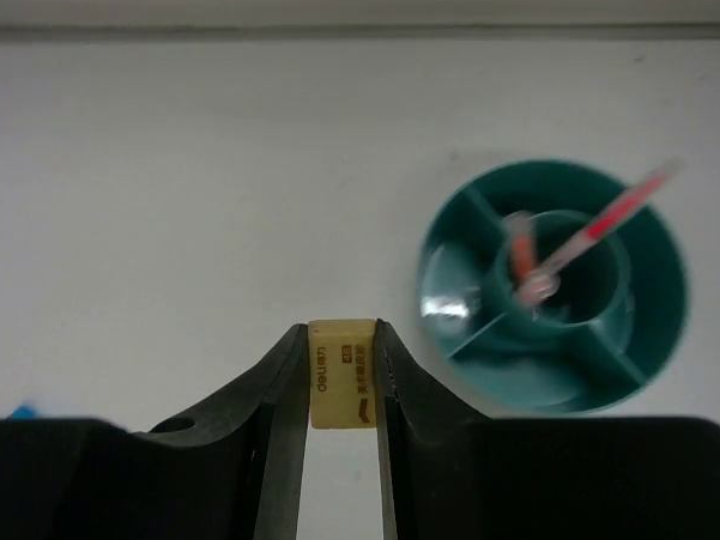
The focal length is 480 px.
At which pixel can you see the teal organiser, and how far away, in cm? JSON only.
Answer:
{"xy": [539, 383], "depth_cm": 29.0}

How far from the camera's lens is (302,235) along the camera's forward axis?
1.288 feet

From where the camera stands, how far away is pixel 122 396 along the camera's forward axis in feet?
1.225

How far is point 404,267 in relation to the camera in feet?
1.230

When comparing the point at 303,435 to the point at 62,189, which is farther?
the point at 62,189

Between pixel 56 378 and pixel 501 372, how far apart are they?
0.349m

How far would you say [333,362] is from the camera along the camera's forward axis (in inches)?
5.42

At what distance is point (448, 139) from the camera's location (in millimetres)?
401

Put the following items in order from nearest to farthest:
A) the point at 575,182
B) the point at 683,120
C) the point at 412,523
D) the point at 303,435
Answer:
the point at 412,523, the point at 303,435, the point at 575,182, the point at 683,120

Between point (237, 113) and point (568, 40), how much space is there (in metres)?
0.303

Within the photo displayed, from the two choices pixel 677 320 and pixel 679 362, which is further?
pixel 679 362

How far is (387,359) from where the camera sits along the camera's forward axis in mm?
109

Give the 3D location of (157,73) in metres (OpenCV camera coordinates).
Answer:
(-0.196, -0.191, 0.457)

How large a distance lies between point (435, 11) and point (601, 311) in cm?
32.1

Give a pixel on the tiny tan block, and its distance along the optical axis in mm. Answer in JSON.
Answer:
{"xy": [344, 377], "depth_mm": 138}

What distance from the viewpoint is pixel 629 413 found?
341mm

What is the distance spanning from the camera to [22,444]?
3.3cm

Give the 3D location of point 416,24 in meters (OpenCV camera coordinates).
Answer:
(0.053, -0.231, 0.445)

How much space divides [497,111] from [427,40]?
0.326 ft
